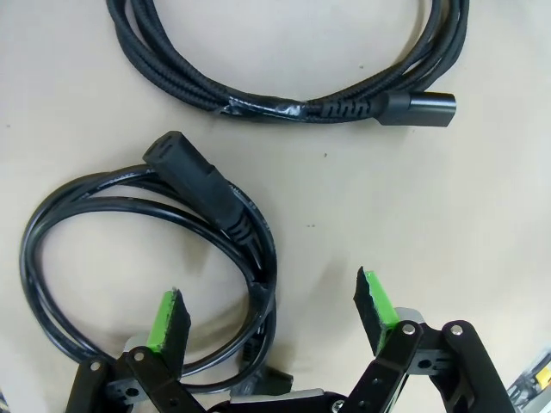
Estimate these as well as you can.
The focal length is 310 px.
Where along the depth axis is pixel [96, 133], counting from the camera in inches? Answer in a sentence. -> The distance between the lens and pixel [96, 133] is 5 inches.
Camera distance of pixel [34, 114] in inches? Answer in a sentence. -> The depth at pixel [34, 114] is 5 inches.
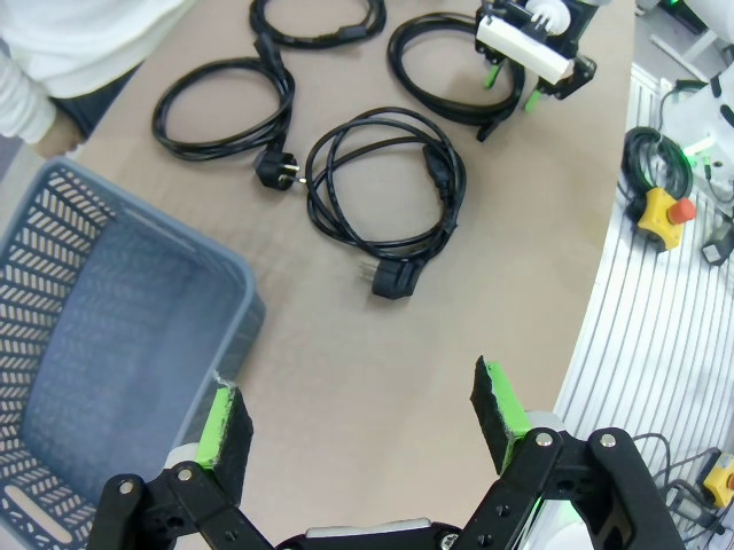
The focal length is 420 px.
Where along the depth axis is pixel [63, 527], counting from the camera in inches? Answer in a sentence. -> The distance between the lens and pixel [63, 527] is 10 inches.
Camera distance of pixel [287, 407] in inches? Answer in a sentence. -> The depth at pixel [287, 407] is 14 inches.
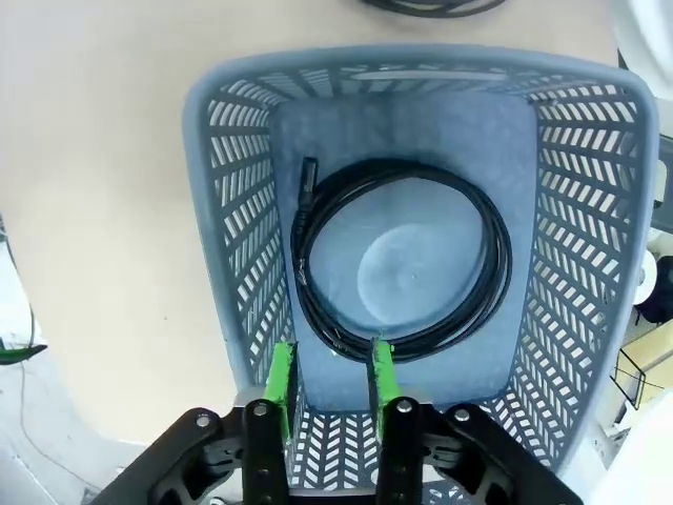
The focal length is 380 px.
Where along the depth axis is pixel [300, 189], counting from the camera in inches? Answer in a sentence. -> The distance between the lens and pixel [300, 189] is 11 inches.
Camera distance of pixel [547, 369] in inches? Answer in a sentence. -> The depth at pixel [547, 369] is 10 inches.
